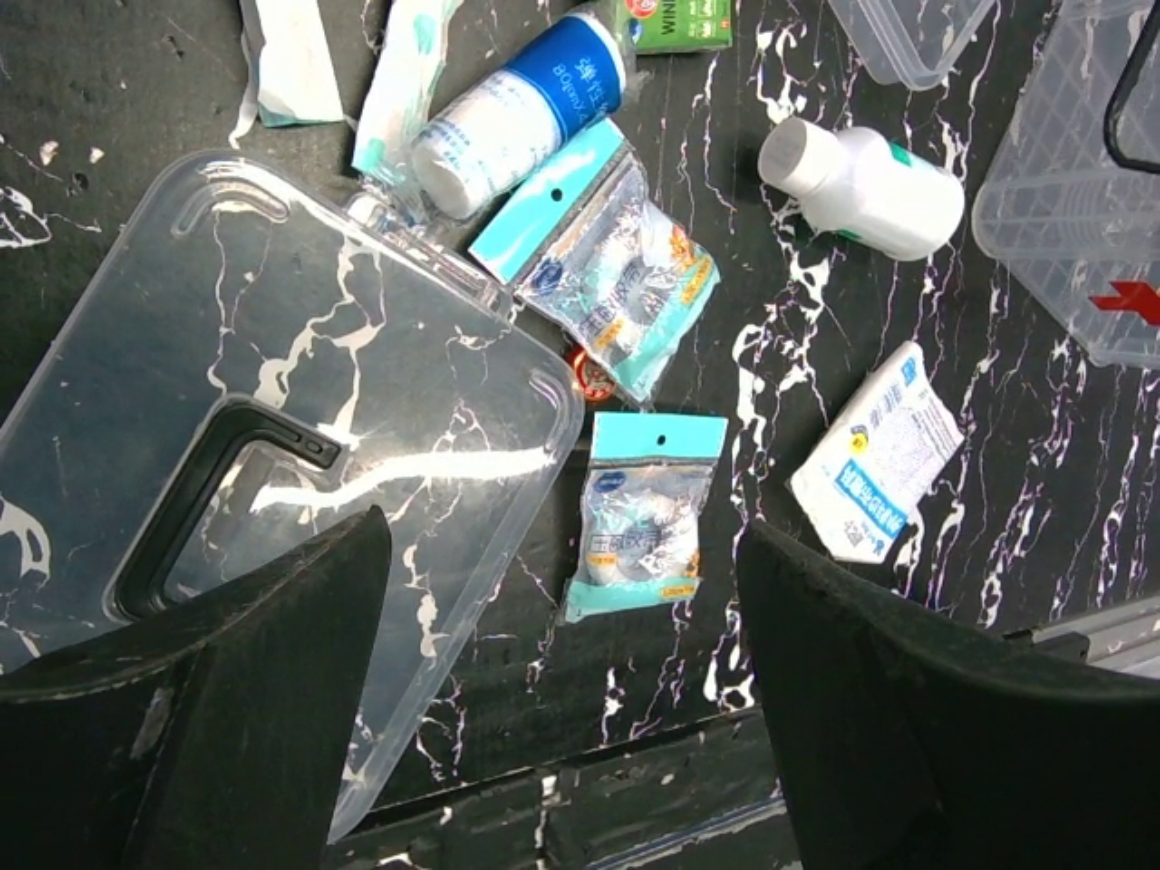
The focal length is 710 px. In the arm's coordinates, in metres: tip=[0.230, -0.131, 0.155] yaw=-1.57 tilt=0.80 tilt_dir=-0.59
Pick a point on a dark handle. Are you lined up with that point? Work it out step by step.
Dark handle: pixel (243, 425)
Going straight down, the gripper lands at: (380, 417)
Offset right in the image ≈ -0.049 m
Offset up in the image ≈ 0.006 m
Image right, in the arm's axes = (cos(yaw), sin(yaw)) = (cos(-1.57), sin(-1.57)) = (0.001, -1.000)
Image up, in the arm's axes = (-sin(yaw), cos(yaw)) = (1.000, 0.001)
Move = offset right · image right + offset up · image up = -0.049 · (0.001, -1.000) + 0.006 · (1.000, 0.001) = (0.006, 0.049) m
Goal = tip + move = (0.230, -0.131) + (0.006, 0.049) = (0.236, -0.082) m
Distance to move = √(0.006² + 0.049²) = 0.049 m
Lined up (within 0.02 m)? 0.049 ≥ 0.02, so no
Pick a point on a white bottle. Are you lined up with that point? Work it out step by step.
White bottle: pixel (860, 185)
Going straight down, the gripper lands at: (380, 417)
Offset right in the image ≈ 0.200 m
Offset up in the image ≈ 0.090 m
Image right, in the arm's axes = (cos(yaw), sin(yaw)) = (cos(-1.57), sin(-1.57)) = (0.001, -1.000)
Image up, in the arm's axes = (-sin(yaw), cos(yaw)) = (1.000, 0.001)
Move = offset right · image right + offset up · image up = 0.200 · (0.001, -1.000) + 0.090 · (1.000, 0.001) = (0.090, -0.200) m
Goal = tip + move = (0.230, -0.131) + (0.090, -0.200) = (0.320, -0.331) m
Distance to move = √(0.090² + (-0.200)²) = 0.219 m
Lined up (within 0.02 m)? 0.219 ≥ 0.02, so no
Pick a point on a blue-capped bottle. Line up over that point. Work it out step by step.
Blue-capped bottle: pixel (566, 82)
Going straight down, the gripper lands at: (380, 417)
Offset right in the image ≈ 0.060 m
Offset up in the image ≈ 0.115 m
Image right, in the arm's axes = (cos(yaw), sin(yaw)) = (cos(-1.57), sin(-1.57)) = (0.001, -1.000)
Image up, in the arm's axes = (-sin(yaw), cos(yaw)) = (1.000, 0.001)
Move = offset right · image right + offset up · image up = 0.060 · (0.001, -1.000) + 0.115 · (1.000, 0.001) = (0.115, -0.060) m
Goal = tip + move = (0.230, -0.131) + (0.115, -0.060) = (0.345, -0.191) m
Distance to move = √(0.115² + (-0.060)²) = 0.130 m
Already lined up (within 0.02 m)? 0.130 ≥ 0.02, so no
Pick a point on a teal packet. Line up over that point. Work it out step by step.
Teal packet: pixel (655, 461)
Going straight down, the gripper lands at: (380, 417)
Offset right in the image ≈ 0.118 m
Offset up in the image ≈ -0.029 m
Image right, in the arm's axes = (cos(yaw), sin(yaw)) = (cos(-1.57), sin(-1.57)) = (0.001, -1.000)
Image up, in the arm's axes = (-sin(yaw), cos(yaw)) = (1.000, 0.001)
Move = offset right · image right + offset up · image up = 0.118 · (0.001, -1.000) + (-0.029) · (1.000, 0.001) = (-0.029, -0.118) m
Goal = tip + move = (0.230, -0.131) + (-0.029, -0.118) = (0.201, -0.249) m
Distance to move = √((-0.029)² + (-0.118)²) = 0.122 m
Already lined up (within 0.02 m)? 0.122 ≥ 0.02, so no
